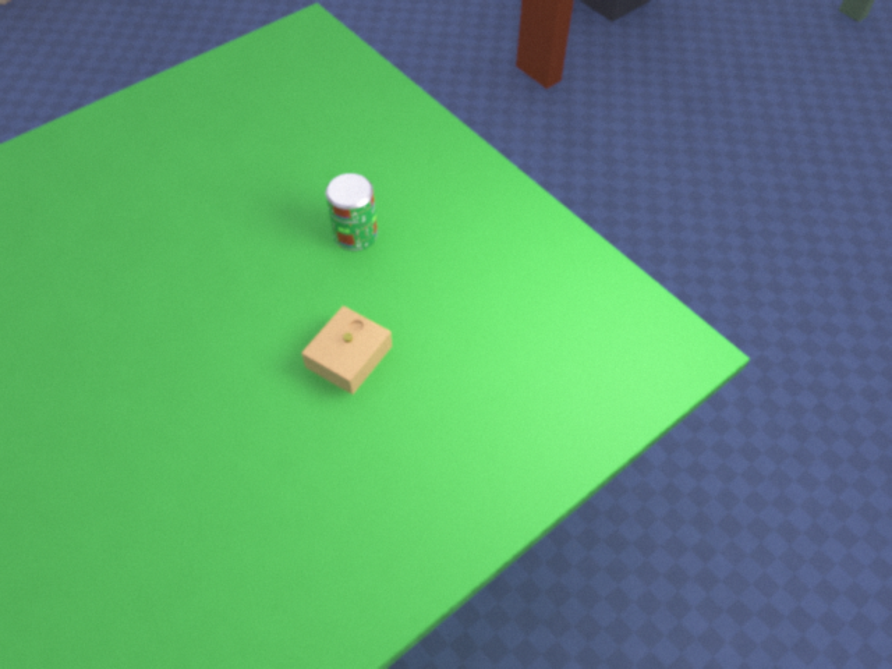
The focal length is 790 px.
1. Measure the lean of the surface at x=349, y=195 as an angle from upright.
Roughly 90 deg.
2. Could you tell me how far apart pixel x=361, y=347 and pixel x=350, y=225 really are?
Roughly 21.6 cm.
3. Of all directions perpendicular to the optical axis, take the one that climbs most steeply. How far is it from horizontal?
Roughly 34 deg.
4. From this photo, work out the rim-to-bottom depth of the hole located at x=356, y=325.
Roughly 0.7 cm.
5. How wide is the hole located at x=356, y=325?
Roughly 2.1 cm.
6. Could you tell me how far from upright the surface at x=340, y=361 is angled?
Roughly 90 deg.
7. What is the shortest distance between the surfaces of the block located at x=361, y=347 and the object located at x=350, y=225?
Roughly 13.6 cm.
